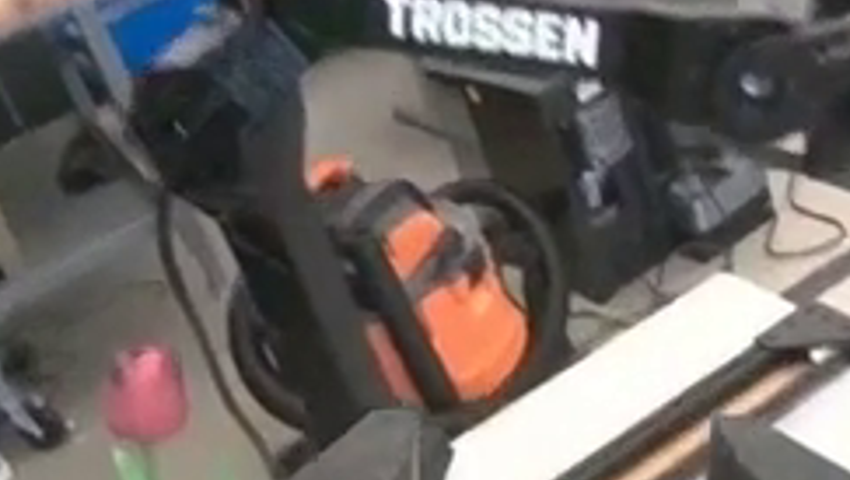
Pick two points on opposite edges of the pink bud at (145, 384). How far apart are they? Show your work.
True size ≈ 4.2 cm
Edge pixels: (145, 348), (145, 443)
Size in pixels = 443 - 348 = 95 px
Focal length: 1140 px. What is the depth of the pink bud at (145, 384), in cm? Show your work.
Distance from the camera = focal length × true size / size in pixels = 1140 × 4.2 / 95 = 50.4 cm
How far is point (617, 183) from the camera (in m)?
2.450
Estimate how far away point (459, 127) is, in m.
2.645
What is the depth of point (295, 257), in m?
0.534
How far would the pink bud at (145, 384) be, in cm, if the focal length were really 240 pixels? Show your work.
Distance from the camera = focal length × true size / size in pixels = 240 × 4.2 / 95 = 10.6 cm
